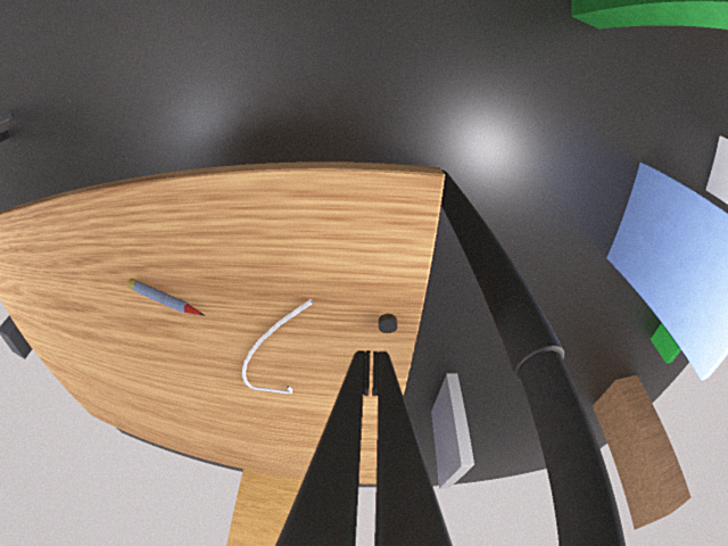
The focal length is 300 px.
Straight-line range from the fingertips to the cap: 24 centimeters.
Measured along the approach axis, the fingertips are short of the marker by 18 centimeters.
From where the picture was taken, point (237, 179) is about 27 centimeters away.
